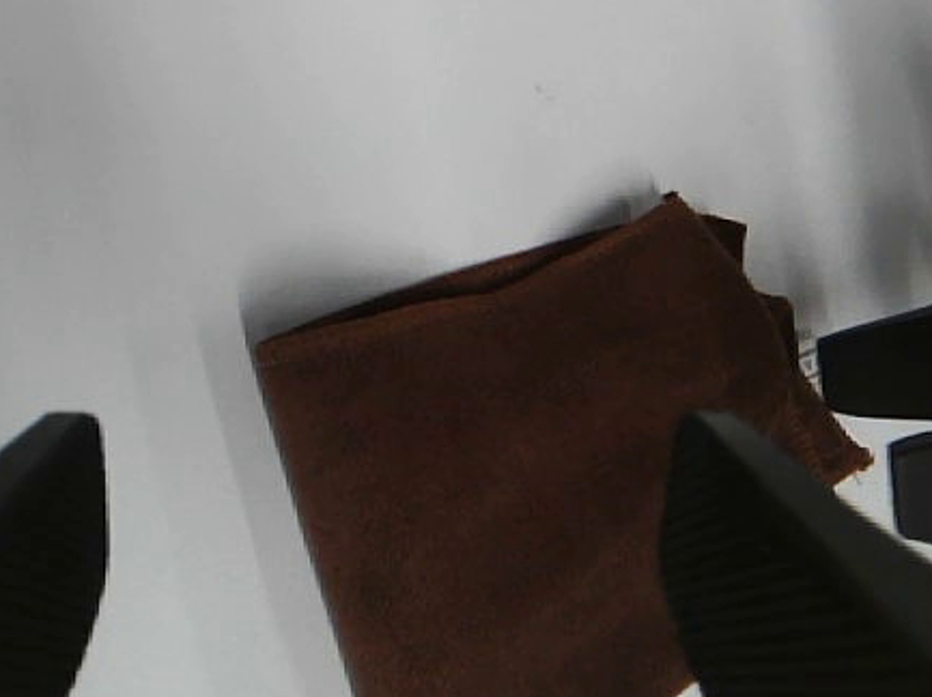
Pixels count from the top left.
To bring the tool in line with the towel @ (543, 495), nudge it right.
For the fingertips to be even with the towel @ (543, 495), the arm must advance 152 mm.
